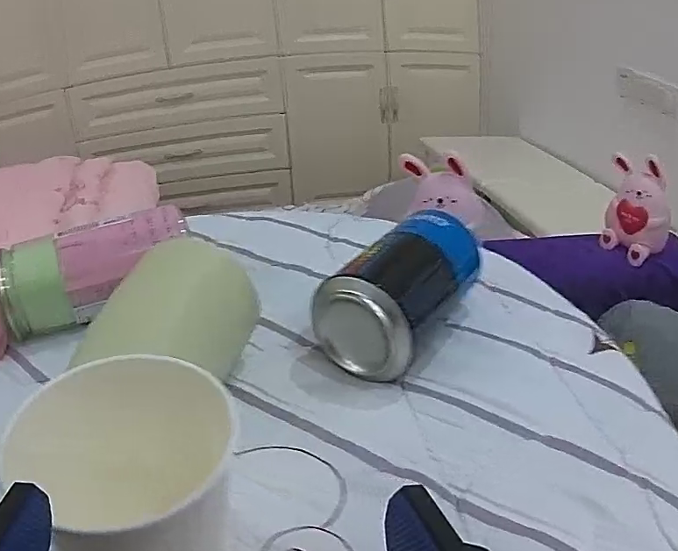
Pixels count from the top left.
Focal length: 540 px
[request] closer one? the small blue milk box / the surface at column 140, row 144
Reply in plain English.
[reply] The camera can't see the small blue milk box from here.
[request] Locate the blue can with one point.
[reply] column 393, row 296
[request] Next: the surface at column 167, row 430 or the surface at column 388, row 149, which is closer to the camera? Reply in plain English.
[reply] In the comparison between the surface at column 167, row 430 and the surface at column 388, row 149, the closer to the camera is the surface at column 167, row 430.
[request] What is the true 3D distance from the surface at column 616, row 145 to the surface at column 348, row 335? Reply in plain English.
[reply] The distance separating the surface at column 616, row 145 and the surface at column 348, row 335 is roughly 134.1 cm.
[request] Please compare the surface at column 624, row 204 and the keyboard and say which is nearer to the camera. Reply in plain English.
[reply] I can't find the keyboard in this picture.
